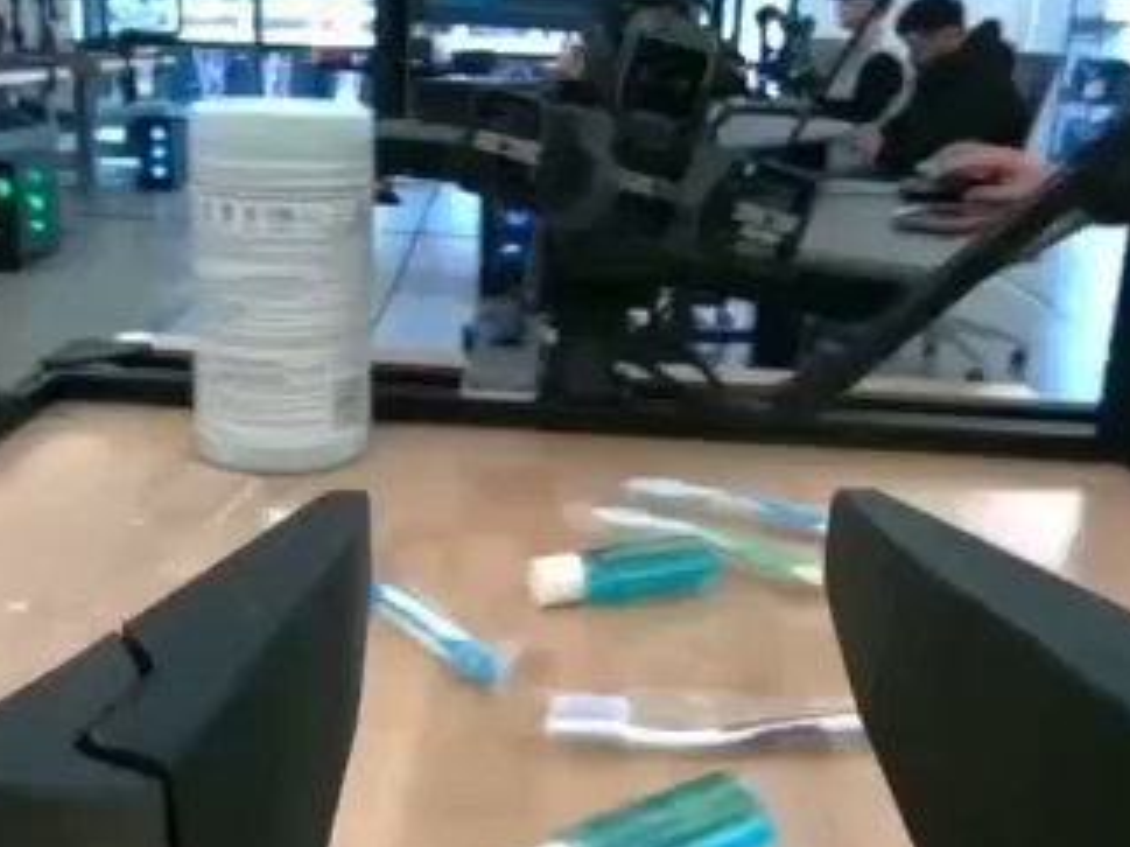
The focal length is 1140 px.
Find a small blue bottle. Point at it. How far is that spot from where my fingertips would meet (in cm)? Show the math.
Where the fingertips would meet: at (593, 528), depth: about 11.0 cm
Small blue bottle: at (638, 568), depth: about 53.3 cm
Forward = object depth - fingertip depth = 53.3 - 11.0 = 42.3 cm
Right of the fingertips: about 6.1 cm
Down from the fingertips: about 9.3 cm
Straight-line distance = sqrt(forward^2 + right^2 + down^2) = sqrt(42.3^2 + 6.1^2 + 9.3^2) = 43.7 cm
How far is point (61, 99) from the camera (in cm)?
522.2
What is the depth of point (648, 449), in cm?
72.3
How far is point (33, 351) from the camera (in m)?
3.634
